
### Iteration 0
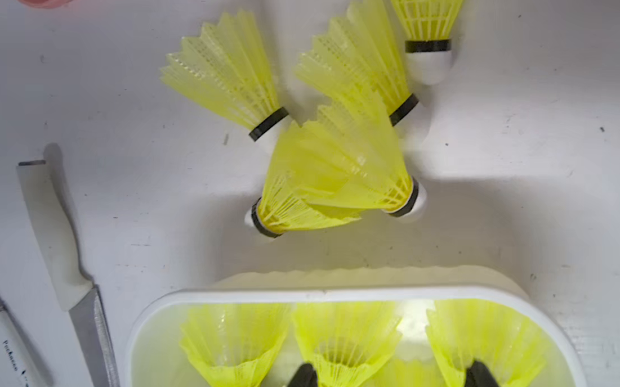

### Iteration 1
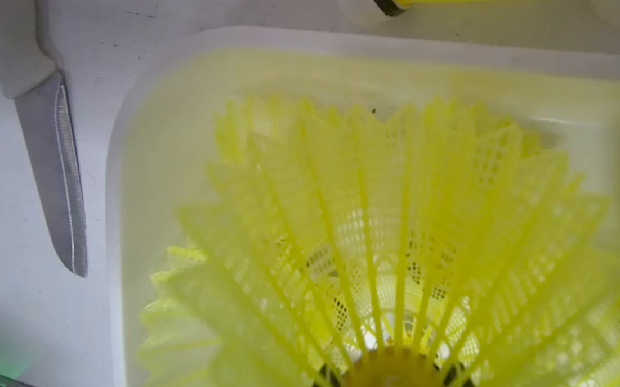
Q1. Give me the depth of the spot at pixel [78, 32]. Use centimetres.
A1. 20.7 centimetres

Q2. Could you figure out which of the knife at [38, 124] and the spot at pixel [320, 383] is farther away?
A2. the knife at [38, 124]

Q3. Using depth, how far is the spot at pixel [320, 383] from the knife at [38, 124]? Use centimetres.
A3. 21.2 centimetres

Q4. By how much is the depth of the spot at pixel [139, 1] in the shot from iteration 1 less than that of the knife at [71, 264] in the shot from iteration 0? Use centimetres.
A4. 14.5 centimetres

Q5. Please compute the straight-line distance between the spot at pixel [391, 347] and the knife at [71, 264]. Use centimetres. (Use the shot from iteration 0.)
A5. 25.8 centimetres

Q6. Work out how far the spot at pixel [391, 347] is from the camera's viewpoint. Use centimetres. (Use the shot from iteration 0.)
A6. 21.5 centimetres

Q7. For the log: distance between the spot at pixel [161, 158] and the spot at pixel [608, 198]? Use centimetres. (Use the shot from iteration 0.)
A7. 29.6 centimetres

